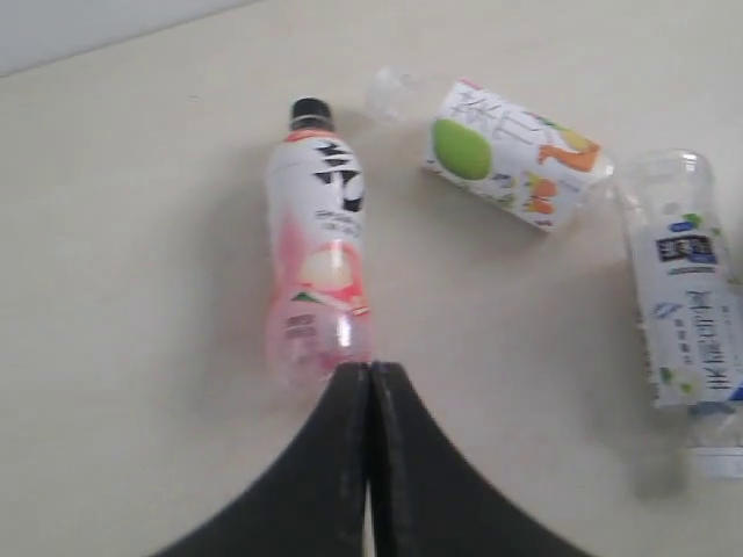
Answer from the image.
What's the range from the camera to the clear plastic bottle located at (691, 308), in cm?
35.3 cm
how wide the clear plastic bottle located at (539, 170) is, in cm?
6.7 cm
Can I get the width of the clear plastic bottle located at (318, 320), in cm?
5.5 cm
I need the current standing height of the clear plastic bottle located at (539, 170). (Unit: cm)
6.2 cm
